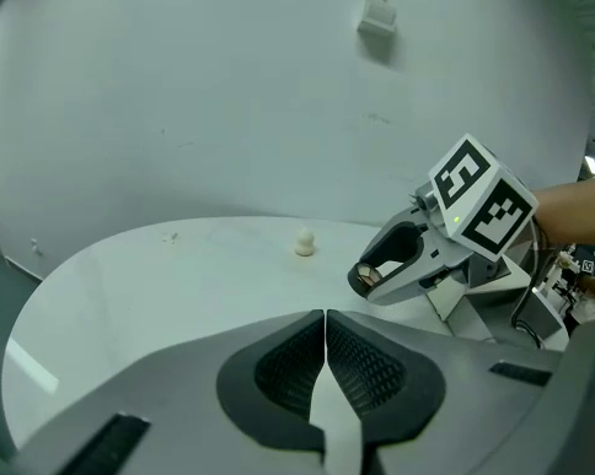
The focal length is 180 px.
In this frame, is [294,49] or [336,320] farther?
[294,49]

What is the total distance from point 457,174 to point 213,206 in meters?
0.553

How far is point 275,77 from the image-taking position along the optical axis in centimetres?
35.4

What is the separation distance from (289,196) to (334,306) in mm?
329

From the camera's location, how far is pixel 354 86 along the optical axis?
0.361 m

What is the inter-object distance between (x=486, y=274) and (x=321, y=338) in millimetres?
189

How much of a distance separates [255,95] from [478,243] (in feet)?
1.670

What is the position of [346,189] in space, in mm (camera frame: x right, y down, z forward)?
(138, -137, 505)

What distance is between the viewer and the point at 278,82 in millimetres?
360

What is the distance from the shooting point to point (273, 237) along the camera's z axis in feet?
1.417

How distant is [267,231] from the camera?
45.1cm

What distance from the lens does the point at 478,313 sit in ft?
0.643

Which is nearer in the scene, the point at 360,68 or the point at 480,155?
the point at 480,155

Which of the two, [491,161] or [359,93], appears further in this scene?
[359,93]

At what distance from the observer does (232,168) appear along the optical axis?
1.534ft

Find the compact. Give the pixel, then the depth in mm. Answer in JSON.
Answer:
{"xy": [366, 274], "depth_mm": 223}

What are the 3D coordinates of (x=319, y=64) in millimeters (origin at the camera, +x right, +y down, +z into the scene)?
(40, -415, 335)

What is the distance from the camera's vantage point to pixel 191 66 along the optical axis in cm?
32.5
